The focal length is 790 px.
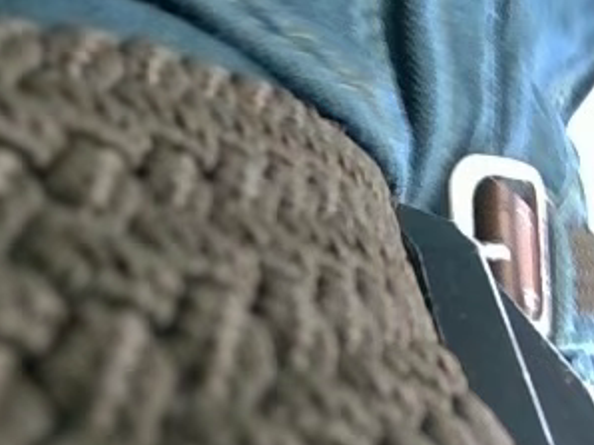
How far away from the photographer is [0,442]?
65 millimetres

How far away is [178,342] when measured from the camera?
0.08m

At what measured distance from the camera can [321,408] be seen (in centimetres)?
8.0

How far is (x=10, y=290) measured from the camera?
0.07 m

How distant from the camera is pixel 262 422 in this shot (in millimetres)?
76

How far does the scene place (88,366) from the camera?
0.07 meters

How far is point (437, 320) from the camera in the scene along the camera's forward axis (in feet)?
0.27

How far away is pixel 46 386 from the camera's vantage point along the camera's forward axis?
0.07m

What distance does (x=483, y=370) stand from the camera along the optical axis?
0.08 m

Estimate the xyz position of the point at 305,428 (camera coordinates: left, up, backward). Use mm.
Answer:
(-1, -20, -78)
